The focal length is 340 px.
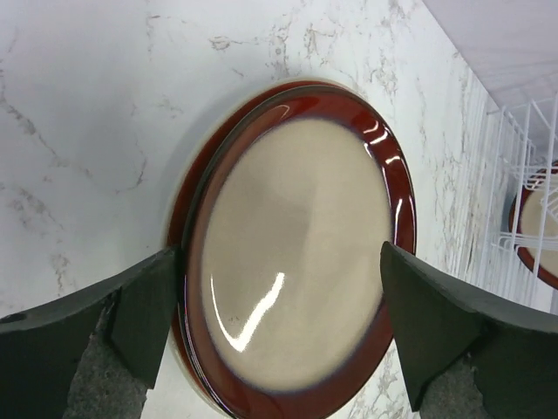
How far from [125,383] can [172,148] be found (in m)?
0.12

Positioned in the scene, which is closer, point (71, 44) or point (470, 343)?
point (470, 343)

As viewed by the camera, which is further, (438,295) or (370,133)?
(370,133)

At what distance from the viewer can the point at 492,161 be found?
18.63 inches

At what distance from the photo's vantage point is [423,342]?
4.05 inches

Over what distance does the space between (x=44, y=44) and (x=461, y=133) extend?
40.7 cm

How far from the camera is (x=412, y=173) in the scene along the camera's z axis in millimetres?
338

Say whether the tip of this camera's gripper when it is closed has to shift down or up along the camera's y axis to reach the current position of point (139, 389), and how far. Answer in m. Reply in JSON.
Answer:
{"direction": "down", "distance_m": 0.037}

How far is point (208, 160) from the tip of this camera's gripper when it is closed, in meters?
0.05

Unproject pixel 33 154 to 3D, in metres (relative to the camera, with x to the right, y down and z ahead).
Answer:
(-0.105, -0.024, 0.142)

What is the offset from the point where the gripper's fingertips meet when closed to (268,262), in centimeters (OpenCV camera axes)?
(-0.8, 1.2, 5.7)

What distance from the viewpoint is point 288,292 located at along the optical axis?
0.22 meters

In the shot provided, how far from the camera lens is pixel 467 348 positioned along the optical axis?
78 mm

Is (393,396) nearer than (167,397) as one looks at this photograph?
No

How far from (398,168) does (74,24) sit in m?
0.22

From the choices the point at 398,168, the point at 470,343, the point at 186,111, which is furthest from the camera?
the point at 398,168

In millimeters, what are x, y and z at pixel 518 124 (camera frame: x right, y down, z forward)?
(348, -128, 502)

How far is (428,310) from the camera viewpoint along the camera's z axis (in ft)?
0.32

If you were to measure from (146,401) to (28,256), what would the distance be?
0.08m

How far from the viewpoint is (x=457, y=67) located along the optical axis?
38.5cm

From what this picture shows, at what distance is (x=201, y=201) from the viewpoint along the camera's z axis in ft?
0.48

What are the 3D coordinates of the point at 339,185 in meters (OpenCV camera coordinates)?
(0.039, -0.018, 0.239)

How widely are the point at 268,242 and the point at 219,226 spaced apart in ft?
0.12

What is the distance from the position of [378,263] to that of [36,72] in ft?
0.80

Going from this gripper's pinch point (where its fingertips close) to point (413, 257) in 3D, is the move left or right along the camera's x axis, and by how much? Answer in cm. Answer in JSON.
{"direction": "right", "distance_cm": 5.0}

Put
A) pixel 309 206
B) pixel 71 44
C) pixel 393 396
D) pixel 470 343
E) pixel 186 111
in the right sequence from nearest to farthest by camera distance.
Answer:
pixel 470 343, pixel 71 44, pixel 186 111, pixel 309 206, pixel 393 396

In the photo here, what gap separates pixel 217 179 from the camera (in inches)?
6.02
